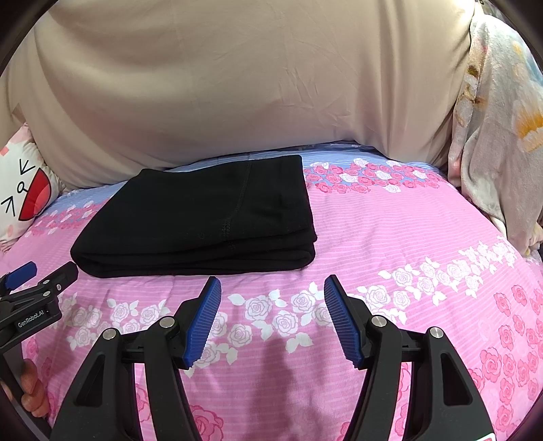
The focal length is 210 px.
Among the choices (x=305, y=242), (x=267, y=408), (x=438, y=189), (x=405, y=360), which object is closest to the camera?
(x=405, y=360)

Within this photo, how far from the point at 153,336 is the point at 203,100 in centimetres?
37.3

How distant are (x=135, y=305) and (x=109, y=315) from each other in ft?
0.11

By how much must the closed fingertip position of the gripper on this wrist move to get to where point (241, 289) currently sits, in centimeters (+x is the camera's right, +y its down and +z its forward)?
(-2.9, 1.8, 5.0)

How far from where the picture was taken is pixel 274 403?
3.97 inches

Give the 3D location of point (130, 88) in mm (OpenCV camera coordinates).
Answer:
(-264, -261, 258)

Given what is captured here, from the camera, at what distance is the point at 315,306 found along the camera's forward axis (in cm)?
16.4

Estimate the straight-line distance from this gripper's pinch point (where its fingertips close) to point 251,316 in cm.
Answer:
4.8

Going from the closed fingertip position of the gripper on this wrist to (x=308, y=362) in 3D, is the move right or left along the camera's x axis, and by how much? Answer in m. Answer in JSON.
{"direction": "right", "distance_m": 0.024}

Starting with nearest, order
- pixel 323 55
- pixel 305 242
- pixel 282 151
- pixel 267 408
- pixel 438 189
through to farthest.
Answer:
1. pixel 267 408
2. pixel 305 242
3. pixel 323 55
4. pixel 438 189
5. pixel 282 151

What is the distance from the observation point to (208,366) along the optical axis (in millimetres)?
122

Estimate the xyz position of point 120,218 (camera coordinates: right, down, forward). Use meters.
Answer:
(-0.186, -0.011, 0.210)

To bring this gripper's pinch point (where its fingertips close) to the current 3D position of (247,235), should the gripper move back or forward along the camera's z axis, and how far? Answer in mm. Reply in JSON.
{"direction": "forward", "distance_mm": 46}

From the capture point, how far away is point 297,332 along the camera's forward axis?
0.14 m

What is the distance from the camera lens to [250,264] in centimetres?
19.1

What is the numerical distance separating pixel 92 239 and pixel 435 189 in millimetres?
565

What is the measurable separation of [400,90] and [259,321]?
1.591 ft

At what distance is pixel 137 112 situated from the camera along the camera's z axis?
300 millimetres

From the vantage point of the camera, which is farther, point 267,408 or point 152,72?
point 152,72

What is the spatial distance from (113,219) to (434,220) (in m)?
0.45

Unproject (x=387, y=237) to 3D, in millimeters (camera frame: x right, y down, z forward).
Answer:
(140, 11, 228)

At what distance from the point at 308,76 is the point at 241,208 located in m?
0.29

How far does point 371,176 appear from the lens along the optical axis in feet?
1.23

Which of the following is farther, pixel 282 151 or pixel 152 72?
pixel 282 151

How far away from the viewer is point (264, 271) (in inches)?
7.67

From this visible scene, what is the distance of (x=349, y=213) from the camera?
10.81 inches

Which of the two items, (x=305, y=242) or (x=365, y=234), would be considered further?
(x=365, y=234)
